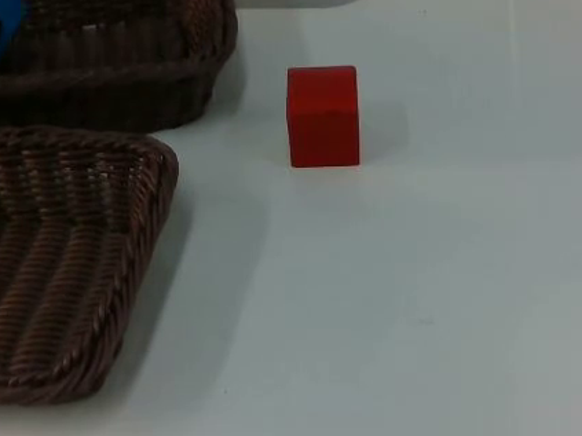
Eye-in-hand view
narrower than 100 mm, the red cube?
yes
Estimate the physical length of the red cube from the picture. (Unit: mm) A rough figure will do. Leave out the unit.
66
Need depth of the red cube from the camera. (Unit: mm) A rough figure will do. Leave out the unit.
559
